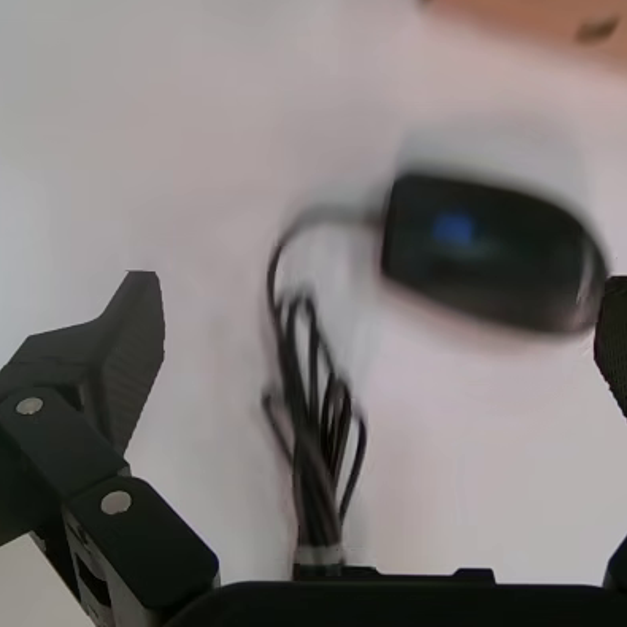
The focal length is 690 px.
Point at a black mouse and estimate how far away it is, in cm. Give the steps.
Position in the image: (484, 246)
Opposite edges: (478, 316), (510, 189)
Apparent span = √((510 - 478)² + (316 - 189)²) = 131 px
True span ≈ 5.5 cm
Depth = focal length × true span / apparent span = 690 × 5.5 / 131 = 29.0 cm
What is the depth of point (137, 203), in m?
0.260
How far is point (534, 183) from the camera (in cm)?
32.8
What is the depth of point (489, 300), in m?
0.285
